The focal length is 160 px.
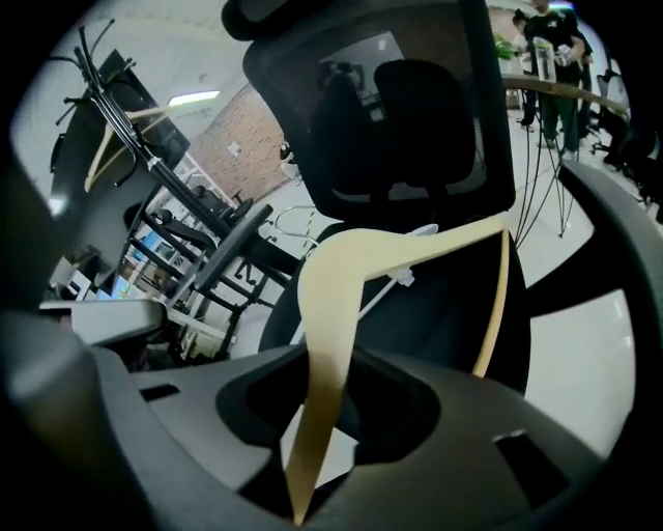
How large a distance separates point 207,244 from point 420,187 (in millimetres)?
1647

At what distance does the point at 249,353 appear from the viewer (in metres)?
0.988

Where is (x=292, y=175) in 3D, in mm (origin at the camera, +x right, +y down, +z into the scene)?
(-798, -1810, 2999)

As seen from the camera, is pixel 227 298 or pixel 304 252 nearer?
pixel 304 252

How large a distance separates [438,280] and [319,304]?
0.238 metres

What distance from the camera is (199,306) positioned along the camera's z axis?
1.727 metres

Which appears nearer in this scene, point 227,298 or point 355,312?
point 355,312

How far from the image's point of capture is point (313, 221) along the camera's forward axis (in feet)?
5.438

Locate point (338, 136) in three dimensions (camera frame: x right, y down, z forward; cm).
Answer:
(1.6, -26.5, 27.8)

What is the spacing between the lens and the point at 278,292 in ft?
3.940

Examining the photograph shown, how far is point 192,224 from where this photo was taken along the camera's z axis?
2015mm

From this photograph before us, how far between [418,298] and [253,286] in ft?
5.155

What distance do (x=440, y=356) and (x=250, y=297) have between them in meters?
1.228

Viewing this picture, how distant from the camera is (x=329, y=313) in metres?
0.099

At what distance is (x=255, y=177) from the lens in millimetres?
3544

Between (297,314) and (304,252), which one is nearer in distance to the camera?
(297,314)

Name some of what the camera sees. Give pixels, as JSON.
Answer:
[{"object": "wooden hanger", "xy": [341, 271]}]

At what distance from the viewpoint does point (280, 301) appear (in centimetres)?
37.8
